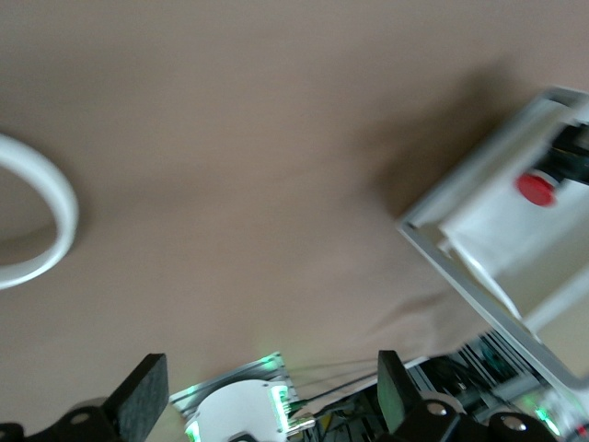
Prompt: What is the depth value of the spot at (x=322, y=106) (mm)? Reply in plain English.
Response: Maybe 397 millimetres.

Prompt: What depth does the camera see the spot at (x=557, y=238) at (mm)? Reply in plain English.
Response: The camera is 400 millimetres from the spot at (x=557, y=238).

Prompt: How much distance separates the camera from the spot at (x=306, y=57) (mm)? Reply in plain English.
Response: About 361 millimetres.

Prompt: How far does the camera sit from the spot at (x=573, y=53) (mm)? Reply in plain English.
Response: Approximately 474 millimetres.

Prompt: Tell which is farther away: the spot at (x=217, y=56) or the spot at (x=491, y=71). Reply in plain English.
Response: The spot at (x=491, y=71) sits farther back.

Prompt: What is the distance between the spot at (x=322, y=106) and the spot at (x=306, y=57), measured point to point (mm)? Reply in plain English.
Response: About 55 millimetres apart.

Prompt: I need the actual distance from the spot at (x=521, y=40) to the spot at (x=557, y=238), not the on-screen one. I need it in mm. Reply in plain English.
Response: About 246 millimetres.

